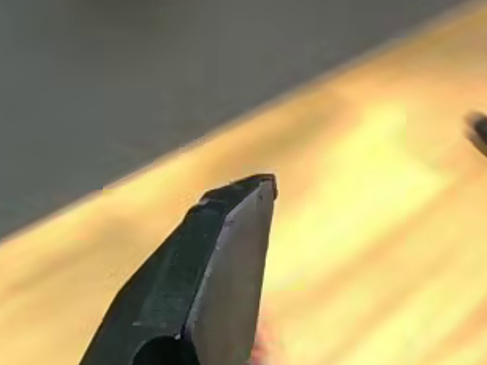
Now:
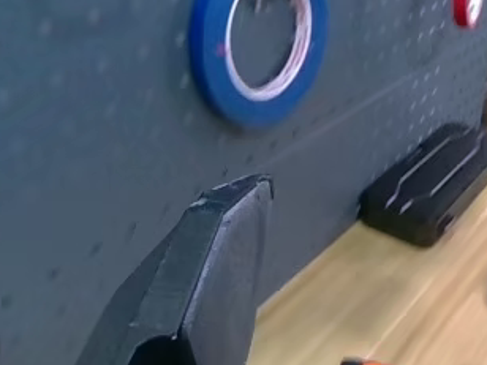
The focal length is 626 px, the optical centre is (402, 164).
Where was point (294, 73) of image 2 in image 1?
out of view
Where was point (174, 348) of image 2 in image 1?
on the gripper
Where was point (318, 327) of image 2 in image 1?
[481, 61]
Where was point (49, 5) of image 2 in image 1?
out of view
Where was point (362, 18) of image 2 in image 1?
out of view
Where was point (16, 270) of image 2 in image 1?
out of view
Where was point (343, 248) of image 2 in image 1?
out of view
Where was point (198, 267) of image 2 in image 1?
on the gripper
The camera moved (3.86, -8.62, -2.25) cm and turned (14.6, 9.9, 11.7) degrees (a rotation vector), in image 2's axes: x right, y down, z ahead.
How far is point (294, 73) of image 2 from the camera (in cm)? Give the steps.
In image 1: out of view, so can't triangulate
Depth by eye ~ 41.8 cm
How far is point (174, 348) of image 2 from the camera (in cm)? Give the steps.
In image 1: it moves with the camera, so can't triangulate
Depth by eye ~ 7.9 cm
